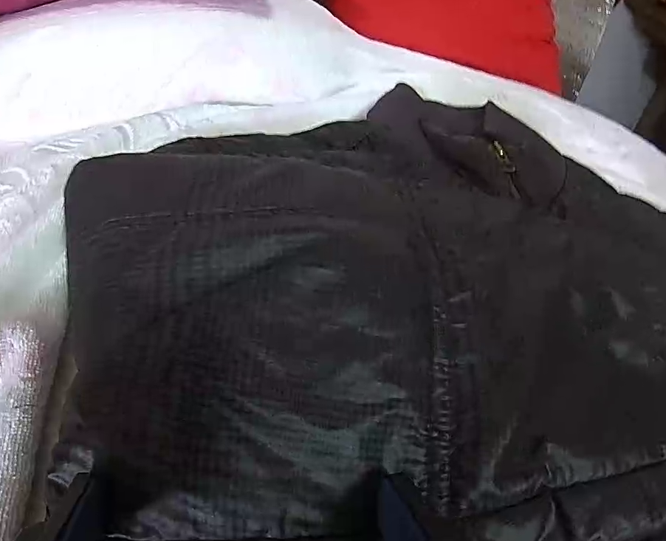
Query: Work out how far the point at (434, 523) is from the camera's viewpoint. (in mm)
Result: 82mm.
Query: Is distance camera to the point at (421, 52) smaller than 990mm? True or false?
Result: True.
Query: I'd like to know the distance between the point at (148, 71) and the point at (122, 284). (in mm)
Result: 290mm.
